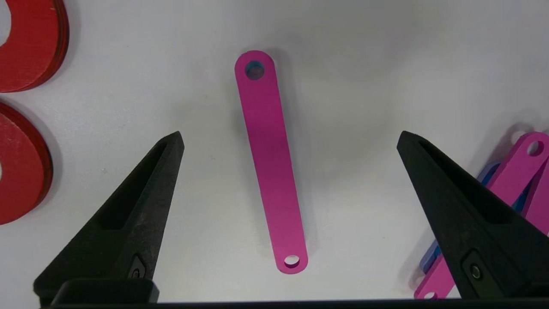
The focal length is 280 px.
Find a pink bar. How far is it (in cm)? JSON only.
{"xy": [260, 97], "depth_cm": 13.9}
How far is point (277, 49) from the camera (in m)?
0.145
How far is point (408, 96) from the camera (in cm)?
15.6
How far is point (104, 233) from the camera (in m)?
0.072
